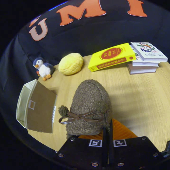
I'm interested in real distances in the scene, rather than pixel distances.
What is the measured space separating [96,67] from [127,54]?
7.29 inches

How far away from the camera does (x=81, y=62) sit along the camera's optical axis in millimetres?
470

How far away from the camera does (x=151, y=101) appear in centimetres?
21.3

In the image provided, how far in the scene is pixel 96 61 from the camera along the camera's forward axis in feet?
1.36

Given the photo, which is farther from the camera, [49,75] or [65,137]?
[49,75]

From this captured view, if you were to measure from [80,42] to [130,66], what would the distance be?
0.48m

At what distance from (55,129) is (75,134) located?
1.047ft

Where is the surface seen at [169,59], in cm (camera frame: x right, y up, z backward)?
(73.5, 30.9, -35.0)

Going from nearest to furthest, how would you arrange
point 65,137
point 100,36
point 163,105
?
point 163,105 → point 65,137 → point 100,36

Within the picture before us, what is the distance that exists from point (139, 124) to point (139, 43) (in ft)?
1.87

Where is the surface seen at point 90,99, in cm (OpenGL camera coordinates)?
(0.9, -2.8, -12.9)

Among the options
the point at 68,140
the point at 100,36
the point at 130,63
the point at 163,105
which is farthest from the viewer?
the point at 100,36

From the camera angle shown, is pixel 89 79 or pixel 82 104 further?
pixel 89 79

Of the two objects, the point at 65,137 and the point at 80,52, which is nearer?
the point at 65,137

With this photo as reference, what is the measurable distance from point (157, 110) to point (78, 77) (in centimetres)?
44.6

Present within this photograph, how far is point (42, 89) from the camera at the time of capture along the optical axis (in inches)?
13.73

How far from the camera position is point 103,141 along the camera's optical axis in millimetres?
63

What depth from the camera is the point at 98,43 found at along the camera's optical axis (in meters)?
0.55

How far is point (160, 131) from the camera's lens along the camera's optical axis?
12.4 centimetres

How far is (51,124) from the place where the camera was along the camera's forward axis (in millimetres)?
333

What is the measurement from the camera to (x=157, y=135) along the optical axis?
0.395ft

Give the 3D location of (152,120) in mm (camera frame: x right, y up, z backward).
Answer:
(231, -151, -170)

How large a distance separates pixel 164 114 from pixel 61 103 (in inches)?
19.13
